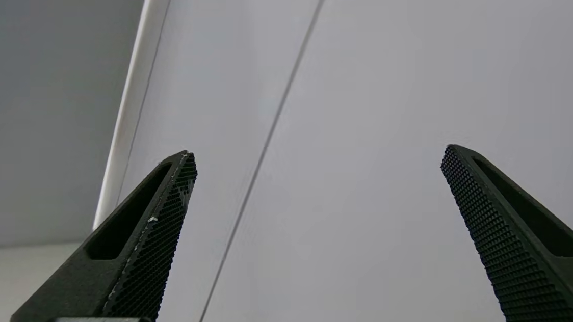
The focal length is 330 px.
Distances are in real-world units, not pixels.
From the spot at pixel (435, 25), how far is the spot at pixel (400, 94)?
73 mm
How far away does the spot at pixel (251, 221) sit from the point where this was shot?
475 mm
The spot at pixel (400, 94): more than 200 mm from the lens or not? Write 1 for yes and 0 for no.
1
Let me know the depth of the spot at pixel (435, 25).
332 mm
